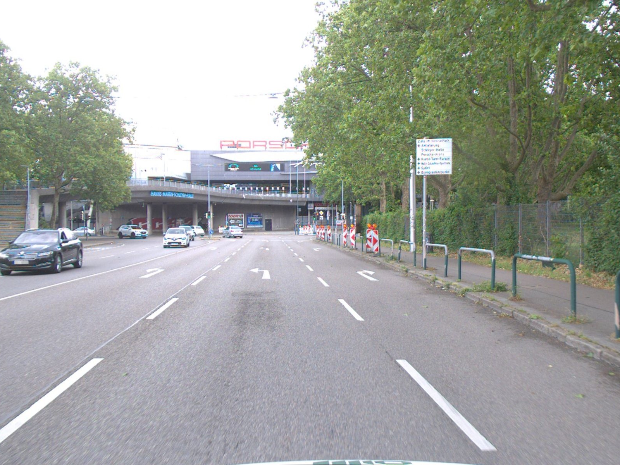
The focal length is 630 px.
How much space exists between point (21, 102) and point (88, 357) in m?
57.0

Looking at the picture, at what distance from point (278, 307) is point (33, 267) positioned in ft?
42.5

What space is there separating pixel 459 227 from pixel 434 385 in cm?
2492

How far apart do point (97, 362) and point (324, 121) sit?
21796 mm

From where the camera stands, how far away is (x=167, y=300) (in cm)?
1267

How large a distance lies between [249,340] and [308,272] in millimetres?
12904

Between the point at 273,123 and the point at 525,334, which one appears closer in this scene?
the point at 525,334

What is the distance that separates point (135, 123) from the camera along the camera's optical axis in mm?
63473

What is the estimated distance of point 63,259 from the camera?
71.6 feet

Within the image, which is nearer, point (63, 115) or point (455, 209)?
point (455, 209)

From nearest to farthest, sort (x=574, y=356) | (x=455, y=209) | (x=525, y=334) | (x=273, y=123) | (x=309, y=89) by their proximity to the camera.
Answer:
(x=574, y=356) < (x=525, y=334) < (x=309, y=89) < (x=455, y=209) < (x=273, y=123)

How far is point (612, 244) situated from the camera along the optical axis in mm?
15896

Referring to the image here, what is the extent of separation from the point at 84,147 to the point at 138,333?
56031 millimetres

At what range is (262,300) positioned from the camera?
12973mm

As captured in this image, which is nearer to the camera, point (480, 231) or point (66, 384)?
point (66, 384)

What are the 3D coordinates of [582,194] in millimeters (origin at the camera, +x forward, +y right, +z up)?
(18268, 8079, 1069)

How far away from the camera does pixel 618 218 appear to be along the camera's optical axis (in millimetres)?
15598

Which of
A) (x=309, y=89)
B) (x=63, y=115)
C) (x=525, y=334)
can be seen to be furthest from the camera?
(x=63, y=115)

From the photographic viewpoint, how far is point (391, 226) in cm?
4830

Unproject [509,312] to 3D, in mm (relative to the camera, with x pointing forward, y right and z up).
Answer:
(11205, 3601, -1384)

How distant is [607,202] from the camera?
637 inches

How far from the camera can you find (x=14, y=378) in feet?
20.8

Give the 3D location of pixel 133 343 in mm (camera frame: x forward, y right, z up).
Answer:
(7990, -2225, -1343)
